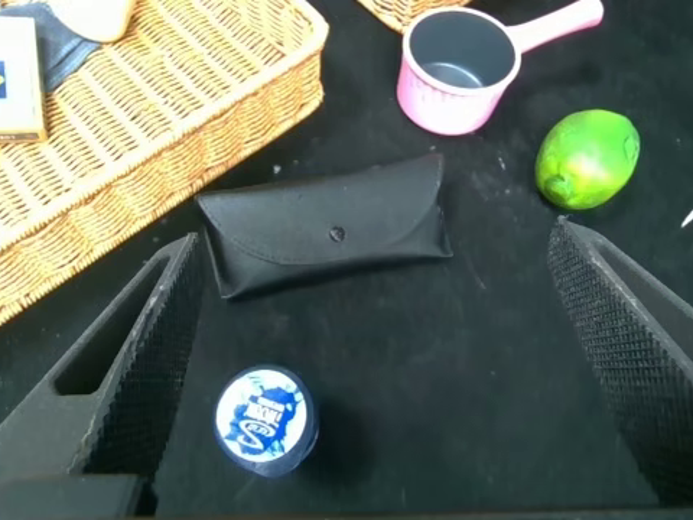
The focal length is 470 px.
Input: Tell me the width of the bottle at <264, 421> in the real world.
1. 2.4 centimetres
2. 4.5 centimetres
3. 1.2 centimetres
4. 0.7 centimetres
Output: 2.
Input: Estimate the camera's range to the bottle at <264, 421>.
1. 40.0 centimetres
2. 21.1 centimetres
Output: 2.
